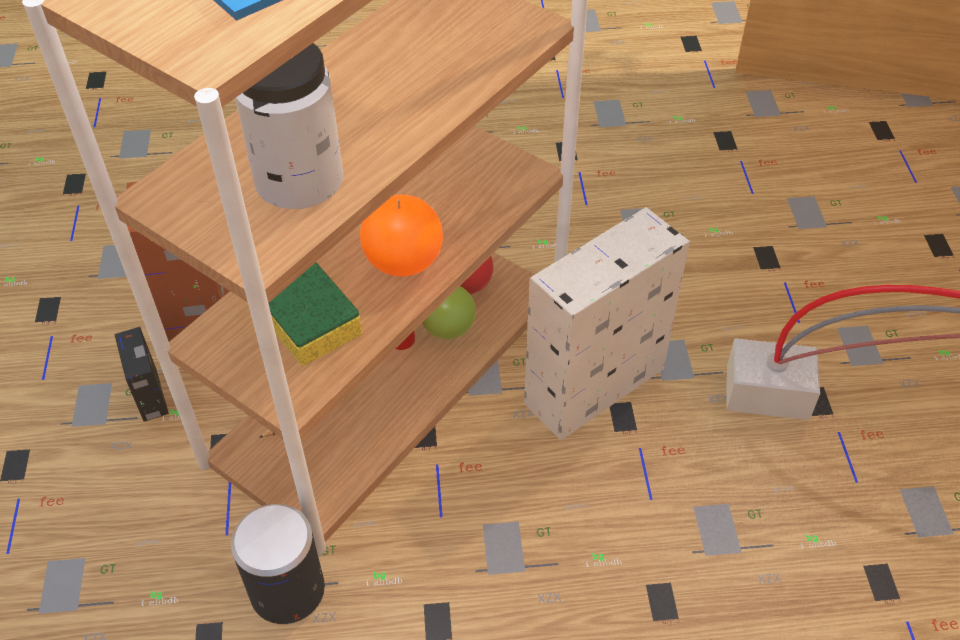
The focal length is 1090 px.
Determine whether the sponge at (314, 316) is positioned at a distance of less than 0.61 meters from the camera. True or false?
False
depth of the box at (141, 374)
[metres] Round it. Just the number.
1.16
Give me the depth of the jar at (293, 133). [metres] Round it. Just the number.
0.81
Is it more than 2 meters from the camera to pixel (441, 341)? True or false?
False
